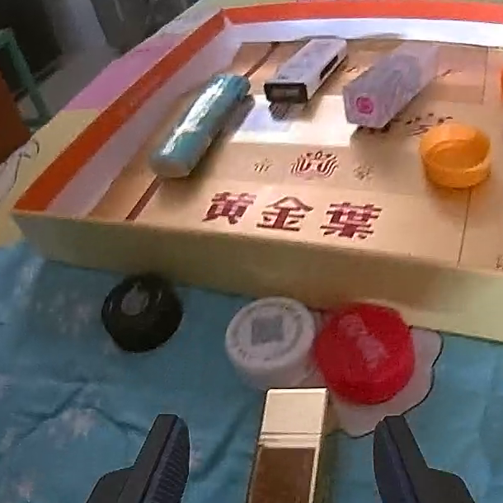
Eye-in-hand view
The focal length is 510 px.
<question>If this photo were rotated 90 degrees counterclockwise, would the red cap @ <365, 352> be above or below the teal lighter @ <200, 125>?</question>
<answer>above</answer>
<question>If a point cloud filter discards everything beyond a cutoff distance, which of the white cap @ <270, 340> or the teal lighter @ <200, 125> could survive while the other is cut?</question>
<answer>the white cap</answer>
<question>To bring the camera into contact with one of the black cap @ <140, 311> or the white lighter @ <307, 68>, which needs less travel?</question>
<answer>the black cap</answer>
<question>An arrow drawn on the photo from the black cap @ <140, 311> to the red cap @ <365, 352> points which way horizontally, right or left?</question>
<answer>right</answer>
<question>If the photo were rotated 180 degrees, would the white lighter @ <307, 68> be to the right or left of the teal lighter @ <200, 125>?</question>
<answer>left</answer>
<question>To stretch a string straight from the camera to one object, which needs the longer string, the white cap @ <270, 340> or the teal lighter @ <200, 125>?</question>
<answer>the teal lighter</answer>
